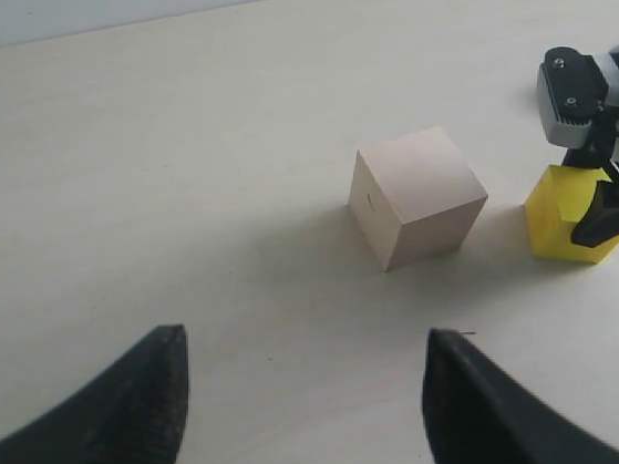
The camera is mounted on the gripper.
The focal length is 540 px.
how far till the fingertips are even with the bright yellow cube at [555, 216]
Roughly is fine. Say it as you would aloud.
Thirteen inches
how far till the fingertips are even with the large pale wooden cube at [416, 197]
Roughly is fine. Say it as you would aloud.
Twelve inches
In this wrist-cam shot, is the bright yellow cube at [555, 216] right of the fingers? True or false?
True
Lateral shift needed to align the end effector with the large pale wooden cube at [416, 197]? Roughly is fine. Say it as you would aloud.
Three inches to the right
